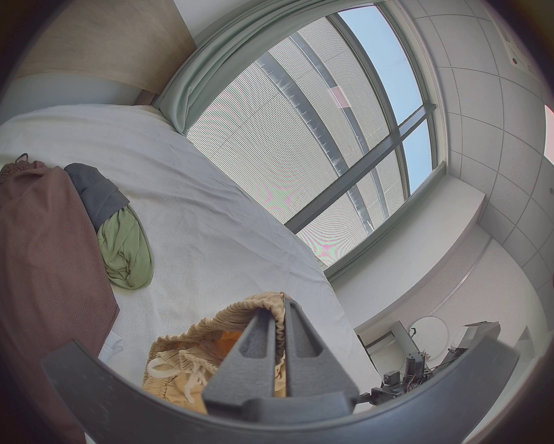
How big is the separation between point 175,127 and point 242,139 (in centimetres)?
48.9

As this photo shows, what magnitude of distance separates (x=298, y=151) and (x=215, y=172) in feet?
2.40

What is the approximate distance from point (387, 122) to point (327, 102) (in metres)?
0.83

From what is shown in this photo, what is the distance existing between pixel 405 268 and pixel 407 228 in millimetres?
566

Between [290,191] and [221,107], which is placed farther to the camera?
[290,191]

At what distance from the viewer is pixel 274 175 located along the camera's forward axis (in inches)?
50.96

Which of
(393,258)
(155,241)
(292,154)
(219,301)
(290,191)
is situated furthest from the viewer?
(393,258)

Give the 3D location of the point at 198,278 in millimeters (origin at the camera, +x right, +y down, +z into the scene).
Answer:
(-177, 127, 304)

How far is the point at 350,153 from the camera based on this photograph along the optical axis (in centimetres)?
136.4

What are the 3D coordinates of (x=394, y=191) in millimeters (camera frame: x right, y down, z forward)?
(1600, -418, 1680)

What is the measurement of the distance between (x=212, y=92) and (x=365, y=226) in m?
2.14

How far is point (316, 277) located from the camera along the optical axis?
3.613 feet

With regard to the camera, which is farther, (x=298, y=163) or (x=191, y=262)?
(x=298, y=163)

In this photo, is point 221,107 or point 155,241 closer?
point 155,241

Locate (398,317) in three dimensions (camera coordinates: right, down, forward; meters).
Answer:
(1.835, 1.430, 1.598)

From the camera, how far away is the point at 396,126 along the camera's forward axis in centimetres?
121.0

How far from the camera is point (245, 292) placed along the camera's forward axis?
395mm

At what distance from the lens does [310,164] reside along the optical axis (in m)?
1.32

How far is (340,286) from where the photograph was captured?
1.91m

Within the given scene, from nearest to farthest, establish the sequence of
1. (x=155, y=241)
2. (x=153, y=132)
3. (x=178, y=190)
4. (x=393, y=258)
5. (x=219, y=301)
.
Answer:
(x=155, y=241)
(x=219, y=301)
(x=178, y=190)
(x=153, y=132)
(x=393, y=258)

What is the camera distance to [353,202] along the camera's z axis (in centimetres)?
156.8

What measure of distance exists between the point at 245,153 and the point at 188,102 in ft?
1.81

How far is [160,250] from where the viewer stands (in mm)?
265
